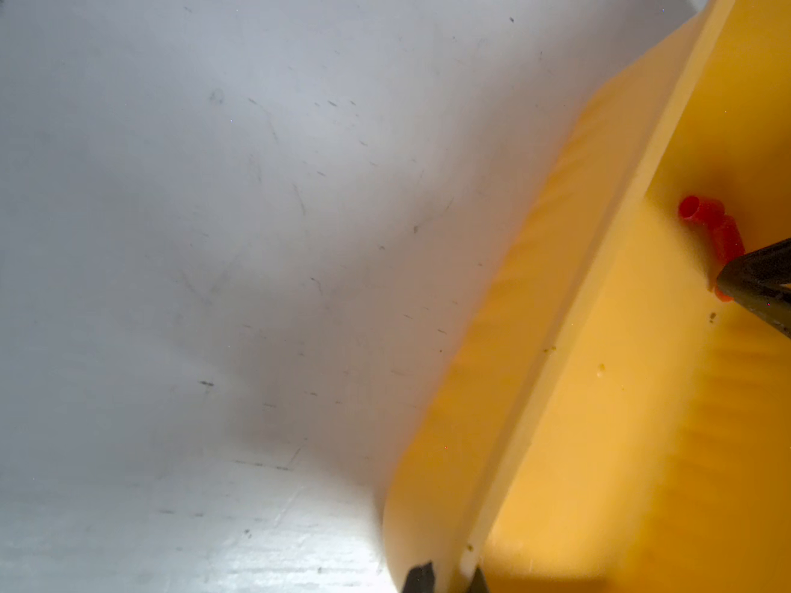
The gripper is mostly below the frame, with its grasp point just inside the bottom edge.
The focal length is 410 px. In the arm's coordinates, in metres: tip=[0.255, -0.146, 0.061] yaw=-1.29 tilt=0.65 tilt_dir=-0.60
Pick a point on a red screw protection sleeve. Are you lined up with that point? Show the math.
Red screw protection sleeve: pixel (725, 240)
Spot straight below the gripper: (373, 502)
Error right in the picture: about 0.177 m
Error up in the picture: about 0.095 m
Picture right, in the arm's axes = (cos(yaw), sin(yaw)) = (cos(-1.29), sin(-1.29)) = (0.277, -0.961)
Picture up, in the arm's axes = (-sin(yaw), cos(yaw)) = (0.961, 0.277)
Move = error right * picture right + error up * picture up = 0.177 * (0.277, -0.961) + 0.095 * (0.961, 0.277) = (0.140, -0.144) m
Goal = tip + move = (0.255, -0.146) + (0.140, -0.144) = (0.395, -0.290) m
Length of the move = sqrt(0.140^2 + (-0.144)^2) = 0.201 m
Lined up (within 0.02 m)? 0.201 >= 0.02, so no
